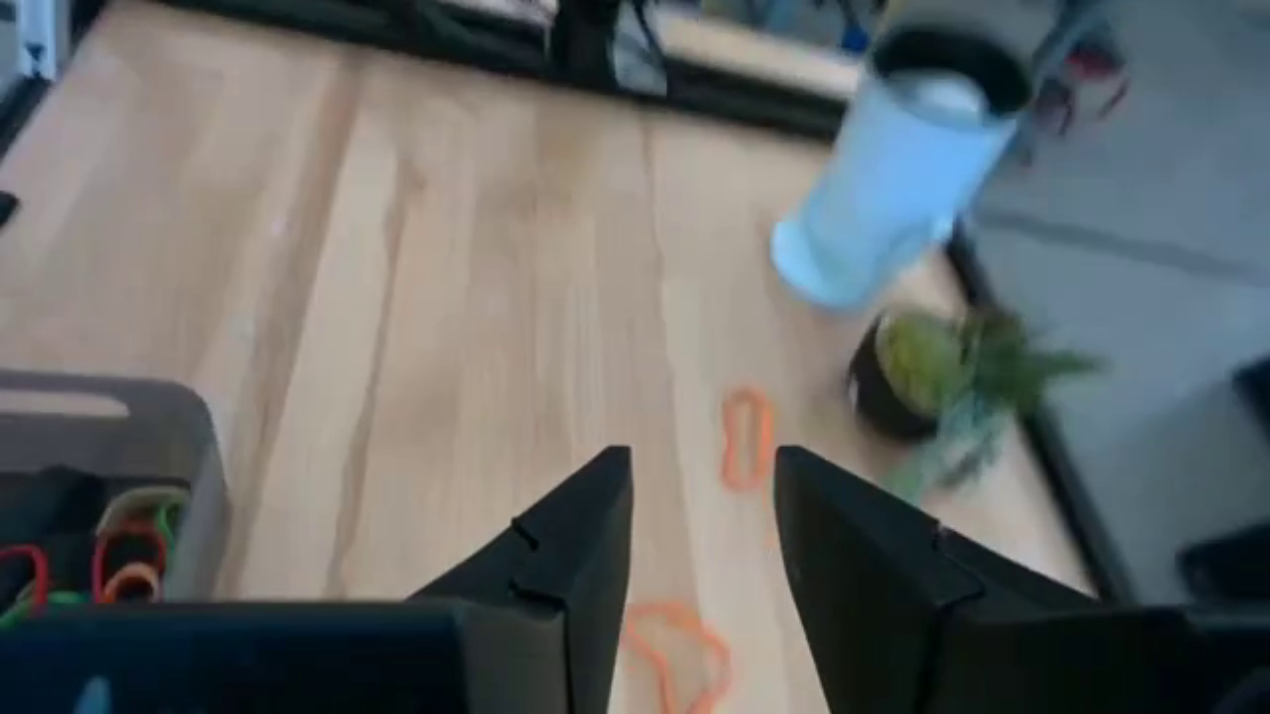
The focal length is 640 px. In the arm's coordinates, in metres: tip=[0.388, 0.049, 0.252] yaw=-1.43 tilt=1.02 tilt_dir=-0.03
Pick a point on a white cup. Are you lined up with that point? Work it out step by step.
White cup: at (941, 100)
Going straight down, the gripper lands at: (516, 703)
Error right in the picture ~ 0.205 m
Error up in the picture ~ 0.319 m
Picture right, in the arm's axes = (cos(yaw), sin(yaw)) = (cos(-1.43), sin(-1.43)) = (0.140, -0.990)
Picture up, in the arm's axes = (-sin(yaw), cos(yaw)) = (0.990, 0.140)
Move = error right * picture right + error up * picture up = 0.205 * (0.140, -0.990) + 0.319 * (0.990, 0.140) = (0.345, -0.158) m
Goal = tip + move = (0.388, 0.049) + (0.345, -0.158) = (0.733, -0.109) m
Length of the move = sqrt(0.345**2 + (-0.158)**2) = 0.379 m
Lined up (within 0.02 m)? 0.379 >= 0.02, so no
